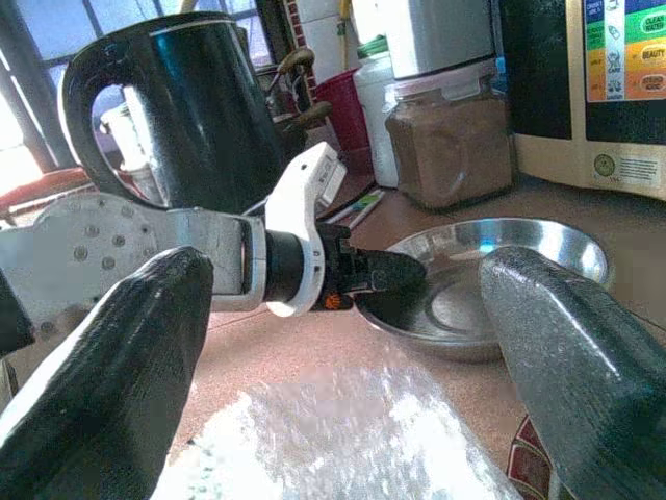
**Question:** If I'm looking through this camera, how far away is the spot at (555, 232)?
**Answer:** ~11.6 in

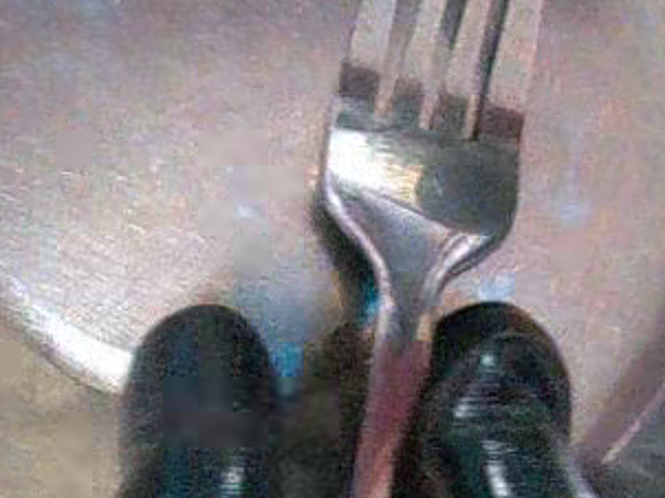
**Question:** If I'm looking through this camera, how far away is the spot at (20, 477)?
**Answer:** ~4.6 in

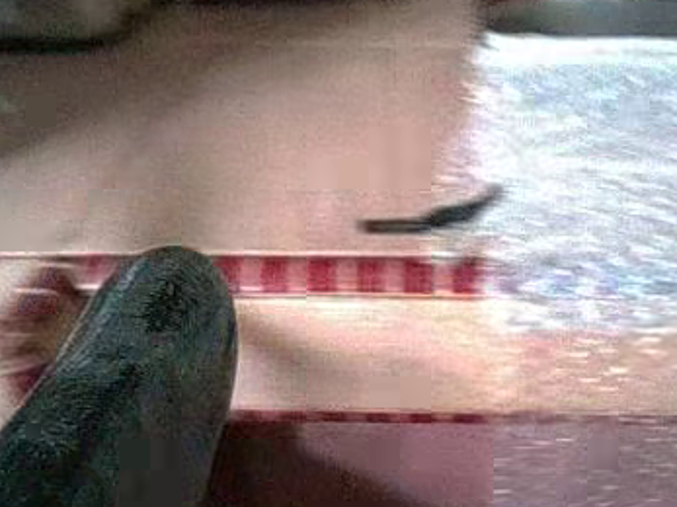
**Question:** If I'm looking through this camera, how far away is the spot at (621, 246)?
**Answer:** ~12.0 in

